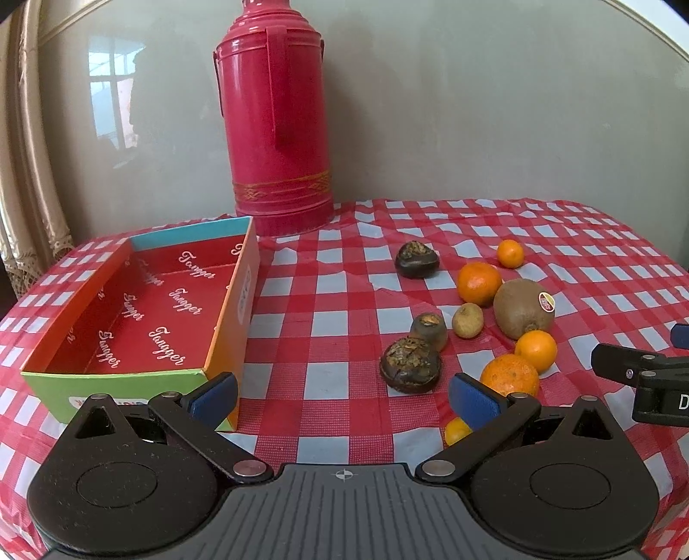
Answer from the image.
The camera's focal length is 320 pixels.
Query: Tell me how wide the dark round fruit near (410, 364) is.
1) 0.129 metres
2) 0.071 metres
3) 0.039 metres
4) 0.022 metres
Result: 3
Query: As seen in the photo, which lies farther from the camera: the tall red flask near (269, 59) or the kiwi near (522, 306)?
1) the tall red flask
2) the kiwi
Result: 1
